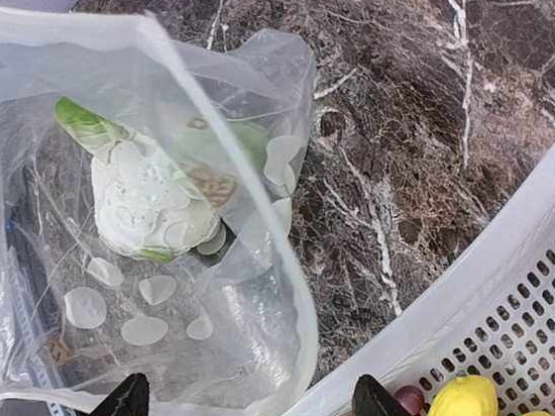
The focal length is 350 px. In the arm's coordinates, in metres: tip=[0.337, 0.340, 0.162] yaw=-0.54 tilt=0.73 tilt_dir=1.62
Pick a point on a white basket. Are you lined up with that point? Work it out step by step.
White basket: at (500, 318)
Going straight down, the gripper lands at: (348, 322)
Error right in the picture: about 0.103 m
Error up in the picture: about -0.001 m
Picture right, in the arm's axes = (cos(yaw), sin(yaw)) = (cos(-0.54), sin(-0.54)) = (0.858, -0.514)
Picture up, in the arm's axes = (-sin(yaw), cos(yaw)) = (0.514, 0.858)
Move = error right * picture right + error up * picture up = 0.103 * (0.858, -0.514) + (-0.001) * (0.514, 0.858) = (0.088, -0.054) m
Target = tip + move = (0.337, 0.340) + (0.088, -0.054) = (0.425, 0.286) m
Length of the move = sqrt(0.088^2 + (-0.054)^2) = 0.103 m
Lined up (within 0.02 m)? 0.103 >= 0.02, so no
